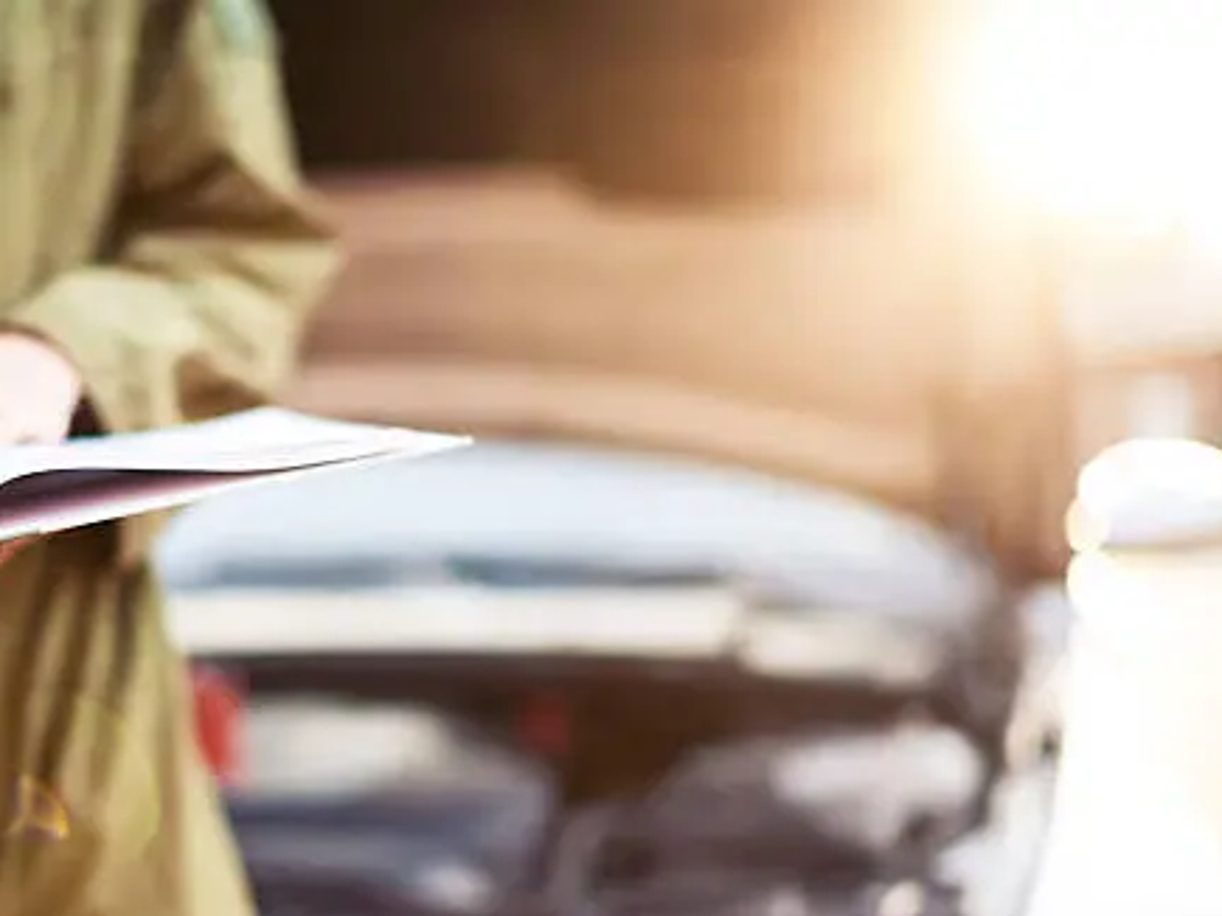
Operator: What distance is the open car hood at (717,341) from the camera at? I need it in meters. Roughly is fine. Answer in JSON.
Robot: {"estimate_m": 3.4}
